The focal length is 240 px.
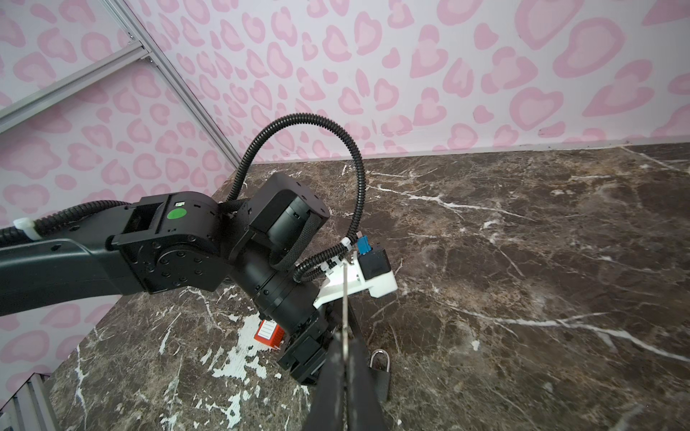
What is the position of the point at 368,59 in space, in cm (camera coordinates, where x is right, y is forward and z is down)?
(5.0, 48.2, -29.4)

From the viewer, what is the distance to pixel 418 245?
398mm

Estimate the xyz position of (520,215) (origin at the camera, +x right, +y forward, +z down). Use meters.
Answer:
(0.268, 0.364, -0.001)

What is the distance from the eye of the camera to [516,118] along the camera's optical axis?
444 millimetres

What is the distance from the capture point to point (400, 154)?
1.872 feet

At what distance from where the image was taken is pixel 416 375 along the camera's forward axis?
289 mm

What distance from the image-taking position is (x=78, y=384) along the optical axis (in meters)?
0.493

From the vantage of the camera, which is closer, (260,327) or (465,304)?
(465,304)

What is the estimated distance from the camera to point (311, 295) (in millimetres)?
263

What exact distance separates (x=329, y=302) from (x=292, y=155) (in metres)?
0.600

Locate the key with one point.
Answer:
(345, 295)

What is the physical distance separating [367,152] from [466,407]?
0.521m

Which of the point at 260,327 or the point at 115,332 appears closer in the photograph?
the point at 260,327

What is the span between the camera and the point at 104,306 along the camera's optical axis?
0.661 metres

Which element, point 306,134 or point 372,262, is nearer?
point 372,262

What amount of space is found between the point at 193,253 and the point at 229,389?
0.280m

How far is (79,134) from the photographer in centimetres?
60.3

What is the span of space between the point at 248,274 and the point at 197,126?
78.5 centimetres
